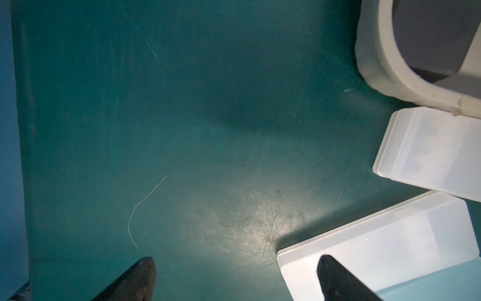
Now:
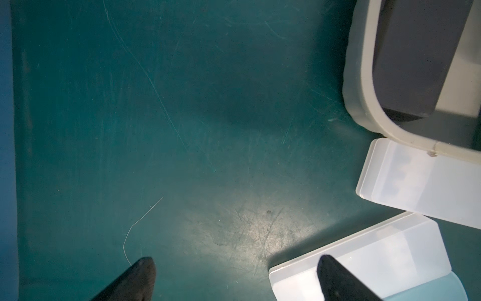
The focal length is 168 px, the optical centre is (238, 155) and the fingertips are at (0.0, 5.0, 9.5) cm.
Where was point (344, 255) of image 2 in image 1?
[358, 236]
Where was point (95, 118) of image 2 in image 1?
[96, 93]
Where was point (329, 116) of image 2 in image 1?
[345, 86]
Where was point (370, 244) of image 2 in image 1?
[387, 225]
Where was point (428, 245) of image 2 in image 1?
[454, 227]
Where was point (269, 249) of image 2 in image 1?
[277, 231]
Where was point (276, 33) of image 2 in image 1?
out of view
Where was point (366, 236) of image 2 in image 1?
[383, 217]
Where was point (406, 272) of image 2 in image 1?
[427, 256]
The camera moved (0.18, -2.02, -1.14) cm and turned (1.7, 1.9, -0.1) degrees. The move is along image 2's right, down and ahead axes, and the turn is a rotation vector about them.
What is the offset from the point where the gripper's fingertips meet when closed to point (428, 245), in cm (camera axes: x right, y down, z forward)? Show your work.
In image 1: (454, 227)
Lens distortion: small, but non-square pixels can throw off triangulation
Depth: about 19.0 cm
Right of the camera: about 21.6 cm
Down from the camera: about 9.5 cm
Offset = (right, down, depth) - fingertips = (21.6, 9.5, 19.0) - (0.0, 5.0, 9.5) = (21.6, 4.5, 9.5) cm
Would the fingertips close on that exact spot? no
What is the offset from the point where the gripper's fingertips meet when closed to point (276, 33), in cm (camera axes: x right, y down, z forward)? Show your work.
In image 1: out of view, so can't triangulate
Depth: about 18.3 cm
Right of the camera: about 4.1 cm
Down from the camera: about -12.5 cm
Offset = (right, down, depth) - fingertips = (4.1, -12.5, 18.3) - (0.0, 5.0, 9.5) = (4.1, -17.5, 8.8) cm
Would the fingertips close on that exact spot? no
